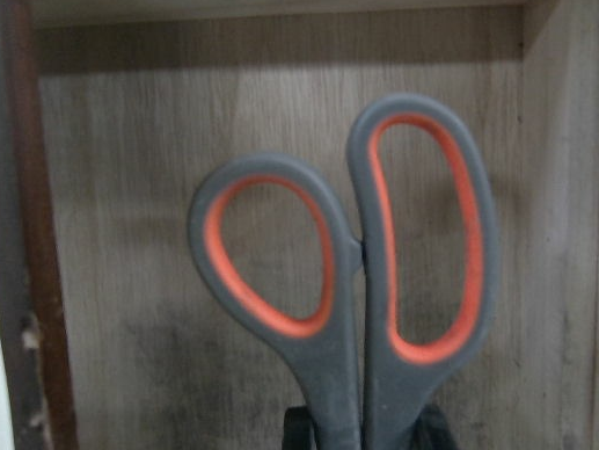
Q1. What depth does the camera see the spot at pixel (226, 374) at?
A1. 0.20m

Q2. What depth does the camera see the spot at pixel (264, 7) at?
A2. 0.17m

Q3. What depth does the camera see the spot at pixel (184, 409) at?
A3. 0.20m

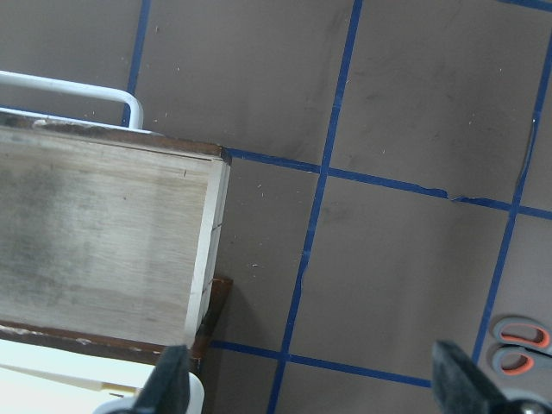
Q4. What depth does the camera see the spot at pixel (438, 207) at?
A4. 0.49m

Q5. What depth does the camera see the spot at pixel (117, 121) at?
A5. 0.48m

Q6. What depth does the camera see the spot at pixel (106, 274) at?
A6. 0.36m

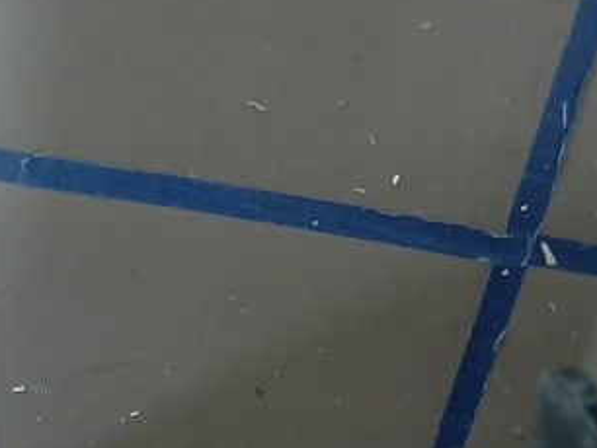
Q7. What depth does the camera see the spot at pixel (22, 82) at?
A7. 0.23m

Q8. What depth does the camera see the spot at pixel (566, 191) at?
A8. 0.26m

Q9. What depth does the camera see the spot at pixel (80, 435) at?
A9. 0.28m

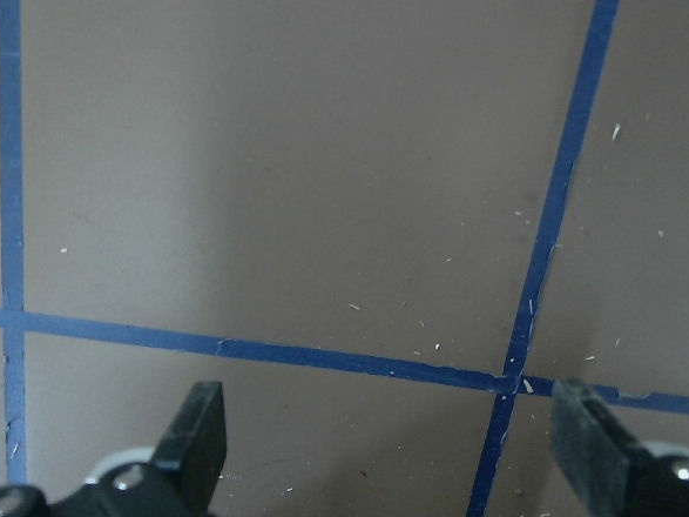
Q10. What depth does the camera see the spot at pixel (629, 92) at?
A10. 0.23m

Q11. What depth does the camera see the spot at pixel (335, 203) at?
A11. 0.24m

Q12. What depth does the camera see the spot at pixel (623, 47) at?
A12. 0.22m

